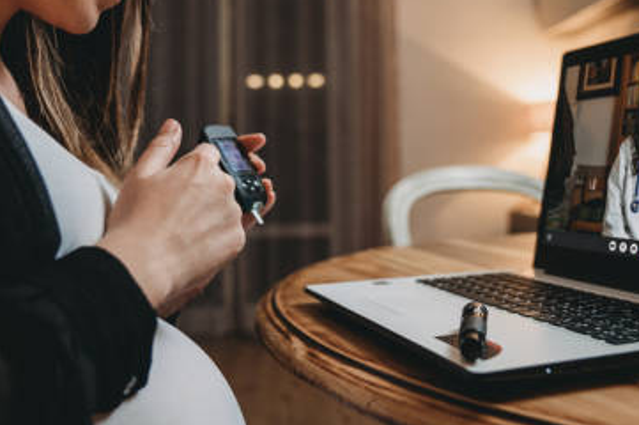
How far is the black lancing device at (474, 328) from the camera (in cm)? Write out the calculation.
Edge pixels: (474, 301), (471, 362)
Real size ~ 3.9 cm
Size in the image = sqrt((474 - 471)**2 + (362 - 301)**2) = 61 px
Focal length ~ 640 px
Depth = focal length * real size / size in the image = 640 * 3.9 / 61 = 40.9 cm
